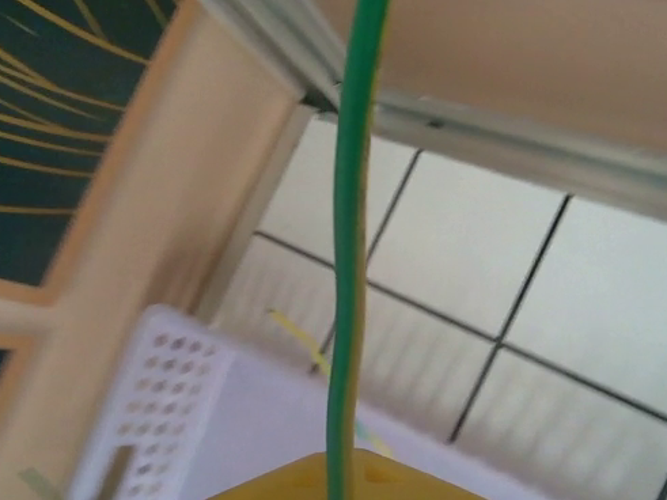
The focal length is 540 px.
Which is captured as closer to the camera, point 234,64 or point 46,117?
point 46,117

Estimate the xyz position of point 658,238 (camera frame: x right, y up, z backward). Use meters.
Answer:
(0.171, 0.006, -0.283)

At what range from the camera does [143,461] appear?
1.127 feet

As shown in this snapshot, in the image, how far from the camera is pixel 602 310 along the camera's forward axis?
285 millimetres

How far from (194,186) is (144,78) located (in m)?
0.09

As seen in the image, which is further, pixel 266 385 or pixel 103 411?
pixel 266 385

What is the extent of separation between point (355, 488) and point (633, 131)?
298 millimetres

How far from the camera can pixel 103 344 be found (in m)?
0.38

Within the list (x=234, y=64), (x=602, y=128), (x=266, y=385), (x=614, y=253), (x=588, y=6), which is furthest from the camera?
(x=234, y=64)

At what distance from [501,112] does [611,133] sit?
0.07 metres

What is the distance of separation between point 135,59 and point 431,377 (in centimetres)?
26.1

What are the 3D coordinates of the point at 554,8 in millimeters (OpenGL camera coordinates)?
(104, 113, -259)

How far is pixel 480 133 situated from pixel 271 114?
16.6 centimetres

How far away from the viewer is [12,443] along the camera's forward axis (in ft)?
1.13

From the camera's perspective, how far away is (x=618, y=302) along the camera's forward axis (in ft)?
0.93

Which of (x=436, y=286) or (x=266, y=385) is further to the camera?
(x=266, y=385)

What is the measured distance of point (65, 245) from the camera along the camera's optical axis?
0.33 meters

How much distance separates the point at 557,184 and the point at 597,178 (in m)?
0.02

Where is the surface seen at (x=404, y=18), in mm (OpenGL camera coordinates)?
(42, 138, -328)

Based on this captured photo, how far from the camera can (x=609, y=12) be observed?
0.25m

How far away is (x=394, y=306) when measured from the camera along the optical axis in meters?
0.34

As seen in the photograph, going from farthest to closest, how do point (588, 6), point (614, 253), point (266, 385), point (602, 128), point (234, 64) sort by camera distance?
point (234, 64), point (266, 385), point (602, 128), point (614, 253), point (588, 6)

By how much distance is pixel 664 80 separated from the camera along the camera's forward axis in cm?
26.5
